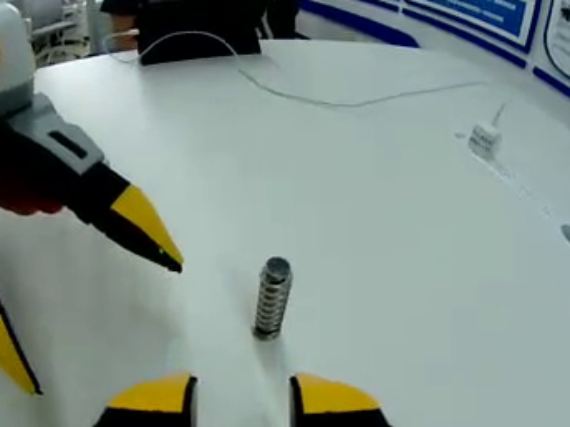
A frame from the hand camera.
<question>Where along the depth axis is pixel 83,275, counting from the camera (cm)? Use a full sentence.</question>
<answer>The depth of pixel 83,275 is 20.3 centimetres.</answer>
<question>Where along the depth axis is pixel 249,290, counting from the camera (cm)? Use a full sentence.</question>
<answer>The depth of pixel 249,290 is 21.6 centimetres.</answer>
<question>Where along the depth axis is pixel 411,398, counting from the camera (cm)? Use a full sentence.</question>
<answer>The depth of pixel 411,398 is 16.9 centimetres.</answer>
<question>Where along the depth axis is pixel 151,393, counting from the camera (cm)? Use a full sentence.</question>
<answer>The depth of pixel 151,393 is 9.5 centimetres.</answer>
